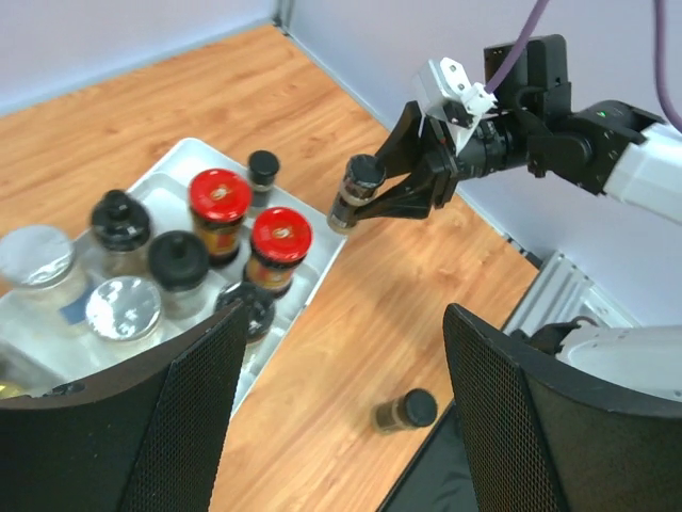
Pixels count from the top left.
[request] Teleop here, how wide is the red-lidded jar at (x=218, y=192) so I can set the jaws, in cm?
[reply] 5.3 centimeters.
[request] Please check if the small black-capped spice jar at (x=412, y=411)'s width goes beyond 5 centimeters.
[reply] No.
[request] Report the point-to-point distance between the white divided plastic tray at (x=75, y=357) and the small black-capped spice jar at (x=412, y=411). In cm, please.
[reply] 37.2 centimeters.
